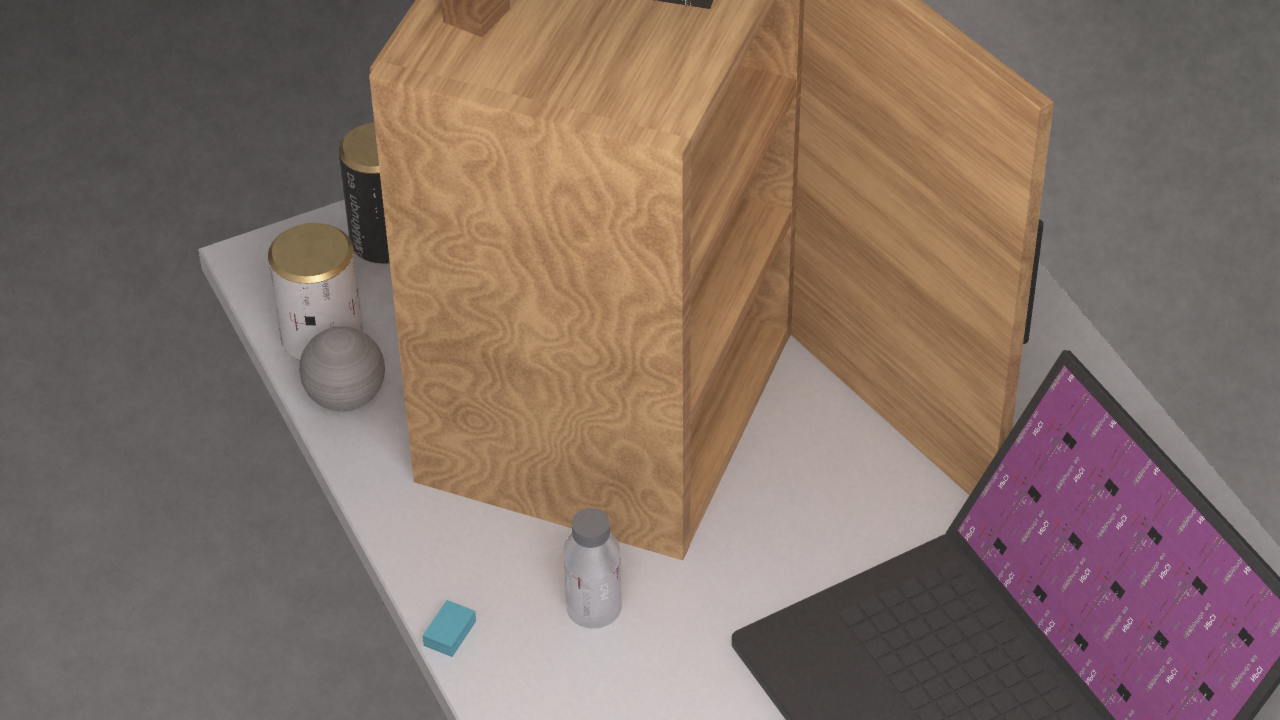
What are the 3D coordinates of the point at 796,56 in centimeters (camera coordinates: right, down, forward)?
(12.6, -24.4, 224.8)

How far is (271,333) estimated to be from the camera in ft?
8.23

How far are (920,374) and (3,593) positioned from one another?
1255 millimetres

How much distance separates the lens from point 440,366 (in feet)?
7.42

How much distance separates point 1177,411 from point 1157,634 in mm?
1168

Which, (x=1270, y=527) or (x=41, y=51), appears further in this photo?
(x=41, y=51)

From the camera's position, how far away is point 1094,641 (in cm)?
220.3

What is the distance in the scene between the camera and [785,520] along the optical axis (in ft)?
7.72

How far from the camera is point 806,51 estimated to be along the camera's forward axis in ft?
7.38

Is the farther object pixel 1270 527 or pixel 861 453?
pixel 1270 527

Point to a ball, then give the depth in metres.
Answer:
(342, 368), 2.391 metres

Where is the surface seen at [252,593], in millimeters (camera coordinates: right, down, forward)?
(-432, 260, 3122)

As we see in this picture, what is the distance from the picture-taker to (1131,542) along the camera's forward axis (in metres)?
2.18

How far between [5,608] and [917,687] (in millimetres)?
1286

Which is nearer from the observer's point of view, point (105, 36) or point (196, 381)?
point (196, 381)

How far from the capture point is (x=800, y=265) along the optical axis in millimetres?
2421

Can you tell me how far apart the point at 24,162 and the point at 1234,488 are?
1580mm

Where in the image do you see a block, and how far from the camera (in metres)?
[449, 628], 2.262 metres

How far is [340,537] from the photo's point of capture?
3175 mm
